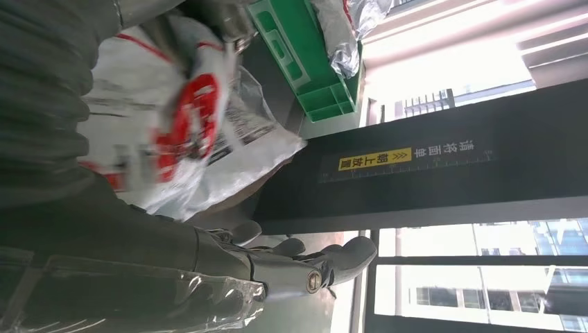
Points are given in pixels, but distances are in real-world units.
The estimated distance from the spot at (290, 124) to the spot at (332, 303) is 0.378 m.
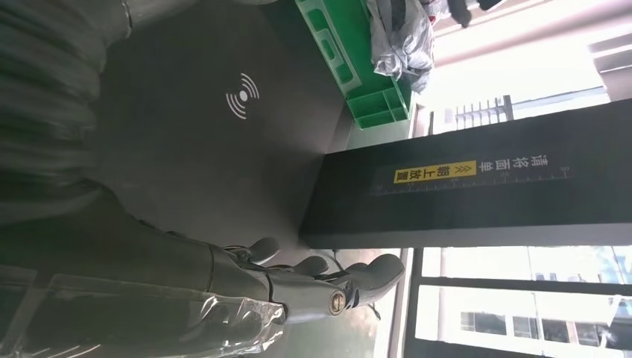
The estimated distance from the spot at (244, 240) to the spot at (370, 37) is 0.360 m.
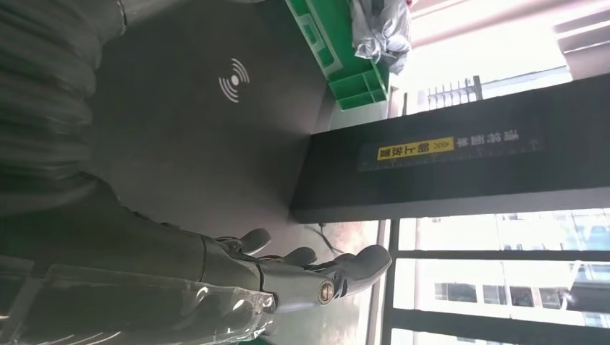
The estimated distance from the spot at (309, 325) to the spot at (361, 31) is 0.443 m.
